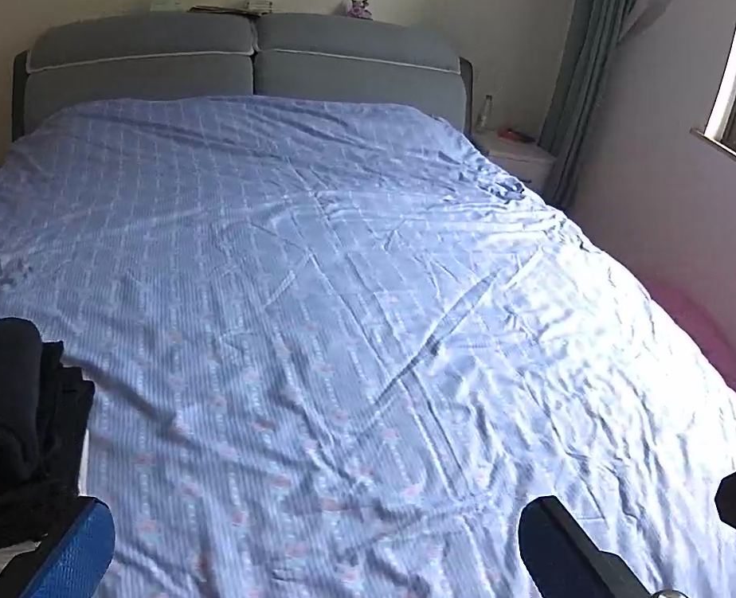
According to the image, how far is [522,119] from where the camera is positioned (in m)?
2.51

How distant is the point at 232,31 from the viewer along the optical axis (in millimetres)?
1687

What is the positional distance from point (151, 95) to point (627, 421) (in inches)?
69.21

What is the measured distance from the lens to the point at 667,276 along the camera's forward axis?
1.88 meters

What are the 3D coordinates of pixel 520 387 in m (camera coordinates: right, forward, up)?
(0.246, 0.750, -0.135)

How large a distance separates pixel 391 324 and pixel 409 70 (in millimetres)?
1507

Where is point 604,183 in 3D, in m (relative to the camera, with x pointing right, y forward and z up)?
(1.174, 2.187, 0.594)

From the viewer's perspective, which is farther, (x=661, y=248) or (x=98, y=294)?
(x=661, y=248)

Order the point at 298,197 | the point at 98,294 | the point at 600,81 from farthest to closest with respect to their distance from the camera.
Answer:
the point at 600,81 > the point at 298,197 > the point at 98,294

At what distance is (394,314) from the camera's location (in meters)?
0.83

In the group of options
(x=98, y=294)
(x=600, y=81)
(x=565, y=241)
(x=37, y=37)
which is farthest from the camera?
(x=600, y=81)

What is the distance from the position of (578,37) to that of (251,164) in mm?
1899

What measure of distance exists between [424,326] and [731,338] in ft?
5.04

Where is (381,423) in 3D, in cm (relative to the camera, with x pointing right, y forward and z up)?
(2.0, 63.4, -16.3)

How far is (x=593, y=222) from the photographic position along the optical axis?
2.29 m

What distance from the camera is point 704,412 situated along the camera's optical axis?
80.2cm

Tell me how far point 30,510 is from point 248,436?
0.923ft

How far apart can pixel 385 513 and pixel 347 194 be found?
0.85 metres

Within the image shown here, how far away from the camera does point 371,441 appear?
0.61m

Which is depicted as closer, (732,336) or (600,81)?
(732,336)

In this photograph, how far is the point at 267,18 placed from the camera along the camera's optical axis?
176.0cm

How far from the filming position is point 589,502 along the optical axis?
59.0 cm
